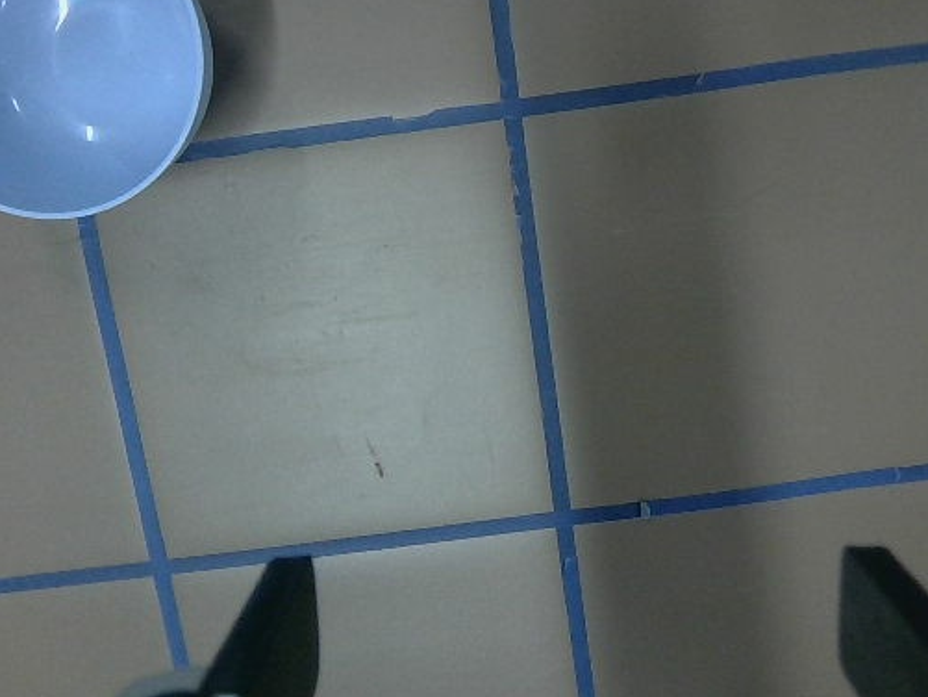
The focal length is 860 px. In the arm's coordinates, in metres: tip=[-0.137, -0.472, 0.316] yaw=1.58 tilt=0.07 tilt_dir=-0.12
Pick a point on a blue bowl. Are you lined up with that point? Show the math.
Blue bowl: at (56, 52)
Spot straight below the gripper: (532, 266)
Offset right in the image ≈ -0.246 m
Offset up in the image ≈ 0.117 m
Image right, in the arm's axes = (cos(yaw), sin(yaw)) = (cos(1.58), sin(1.58)) = (-0.009, 1.000)
Image up, in the arm's axes = (-sin(yaw), cos(yaw)) = (-1.000, -0.009)
Move = offset right × image right + offset up × image up = -0.246 × (-0.009, 1.000) + 0.117 × (-1.000, -0.009) = (-0.115, -0.247) m
Target = tip + move = (-0.137, -0.472) + (-0.115, -0.247) = (-0.252, -0.719) m
Distance to move = √((-0.115)² + (-0.247)²) = 0.272 m
Lined up (within 0.02 m)? 0.272 ≥ 0.02, so no
